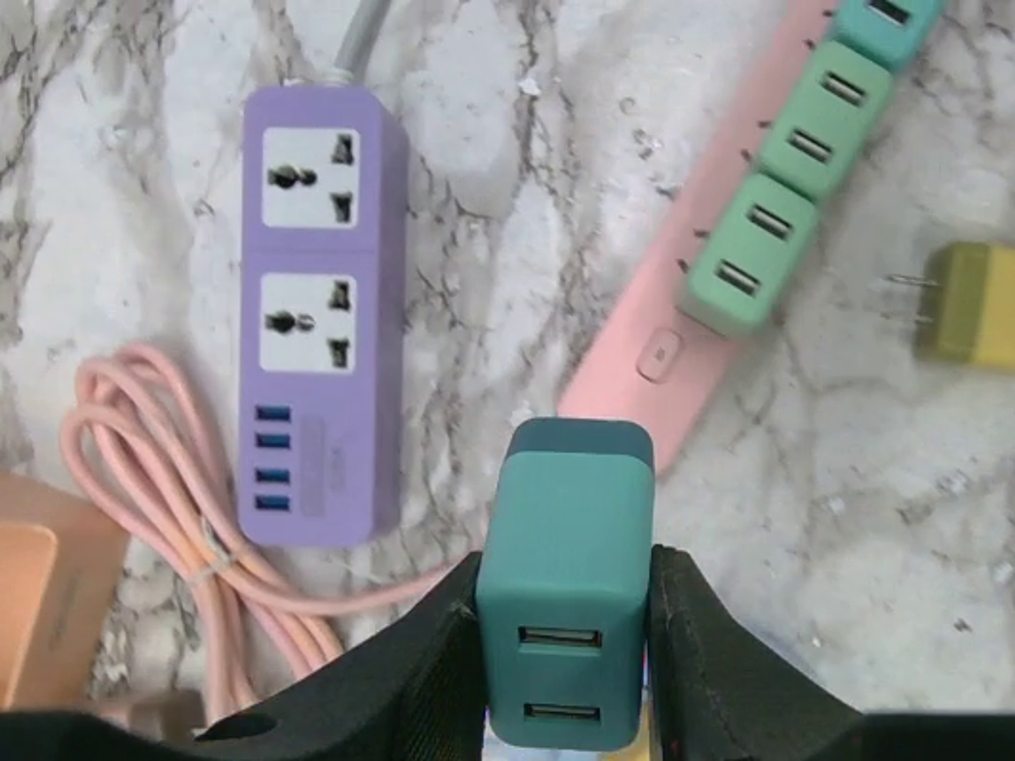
Tell me which is wider in reality: the small yellow plug near column 1004, row 290 or the purple power strip.
=> purple power strip
can you tell me if the purple power strip is down or up from the small yellow plug near column 1004, row 290 in the picture?
=> up
Toward which side of the frame must the teal two-prong plug near column 756, row 242 be moved to get to the purple power strip? Say left or right.
=> left
Right or left? Which way must the small yellow plug near column 1004, row 290 be moved for it to appear horizontally centred in the photo?
=> left
